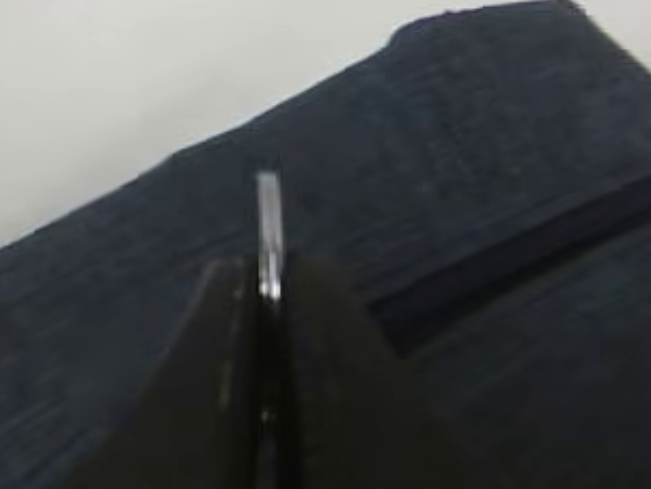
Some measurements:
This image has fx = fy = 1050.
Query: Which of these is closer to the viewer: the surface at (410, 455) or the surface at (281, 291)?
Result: the surface at (410, 455)
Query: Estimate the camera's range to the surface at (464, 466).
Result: about 8.1 cm
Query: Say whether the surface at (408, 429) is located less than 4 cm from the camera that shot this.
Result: no
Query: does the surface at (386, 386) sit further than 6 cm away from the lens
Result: yes
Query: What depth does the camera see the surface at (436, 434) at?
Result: about 8.5 cm
